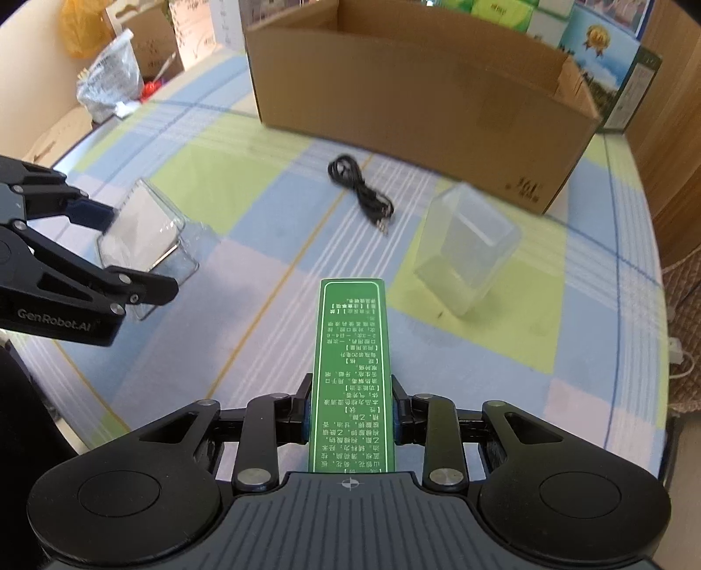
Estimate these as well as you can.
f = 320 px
[request] Need the farther of pixel <415, 186> and pixel <374, 80> from the camera.
[reply] pixel <415, 186>
[request] Please report the distance between the lens and pixel <357, 529>. Answer in m. Just the number.
[reply] 0.045
[request] closer one? pixel <298, 26> / pixel <457, 250>
[reply] pixel <457, 250>
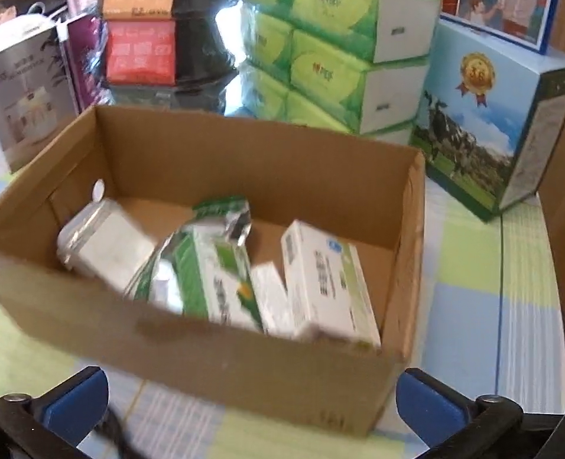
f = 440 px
[request] Need the farther of pixel <465, 51> and pixel <155, 397> from the camera.
[reply] pixel <465, 51>
[request] Please report the distance between the lens and pixel <130, 0>. Answer in m. Just the number.
[reply] 0.478
[request] closer one? pixel <484, 27> / pixel <183, 365>
[reply] pixel <183, 365>
